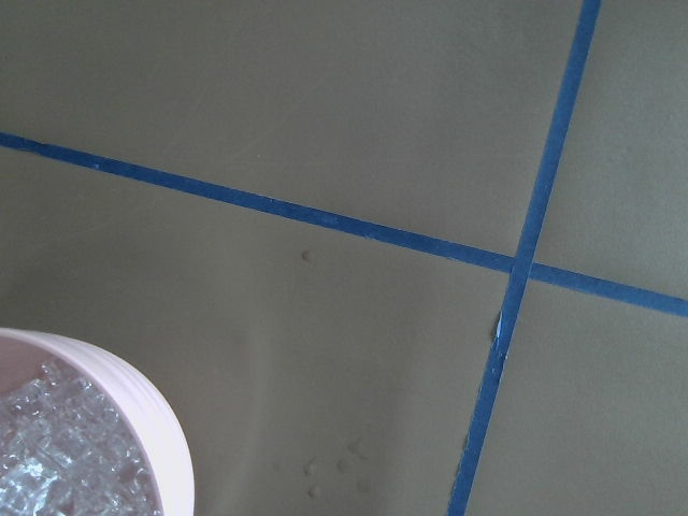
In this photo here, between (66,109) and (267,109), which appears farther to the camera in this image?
(66,109)

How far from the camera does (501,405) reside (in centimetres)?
29.9

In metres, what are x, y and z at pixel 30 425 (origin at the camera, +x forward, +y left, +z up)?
(0.291, 0.185, -0.099)

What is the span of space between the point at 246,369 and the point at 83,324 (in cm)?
12.1

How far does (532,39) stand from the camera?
0.986 ft

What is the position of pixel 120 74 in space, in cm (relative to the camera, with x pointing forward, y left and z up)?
(34.2, 15.4, 12.5)

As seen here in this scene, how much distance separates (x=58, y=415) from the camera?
0.291 meters

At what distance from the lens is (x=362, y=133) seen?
0.315m

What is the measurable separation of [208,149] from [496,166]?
186 mm

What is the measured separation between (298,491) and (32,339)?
18.1cm

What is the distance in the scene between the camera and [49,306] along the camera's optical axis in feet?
1.136

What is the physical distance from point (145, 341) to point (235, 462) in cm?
10.0

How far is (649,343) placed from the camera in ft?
0.944

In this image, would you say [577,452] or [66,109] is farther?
[66,109]

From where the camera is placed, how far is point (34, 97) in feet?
1.154

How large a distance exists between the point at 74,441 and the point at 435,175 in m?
0.264

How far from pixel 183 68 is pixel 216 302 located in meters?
0.159

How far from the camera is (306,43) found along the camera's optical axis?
1.056 ft

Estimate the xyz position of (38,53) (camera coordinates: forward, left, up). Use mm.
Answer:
(352, 219, 145)

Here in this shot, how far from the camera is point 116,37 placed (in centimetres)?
34.3

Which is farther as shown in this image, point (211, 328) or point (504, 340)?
point (211, 328)
